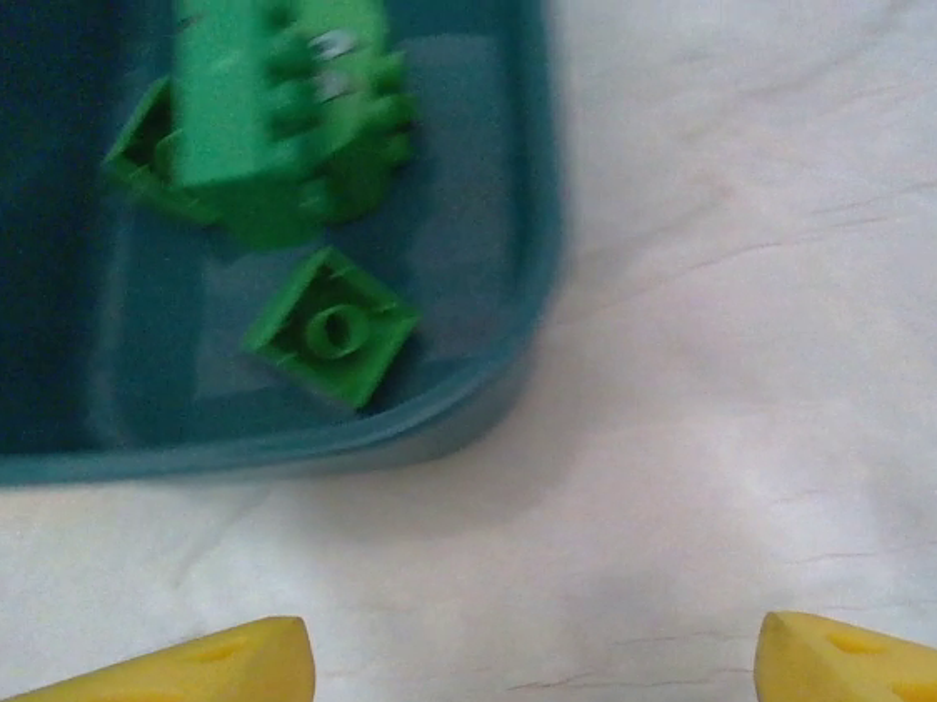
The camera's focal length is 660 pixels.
> quick check: the teal bin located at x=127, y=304 left or right of the tool tip
Tell me briefly.
Left, as far as I can tell.
> Along the gripper's pointing direction, would the teal bin lie beyond a 9cm advance?
Yes.
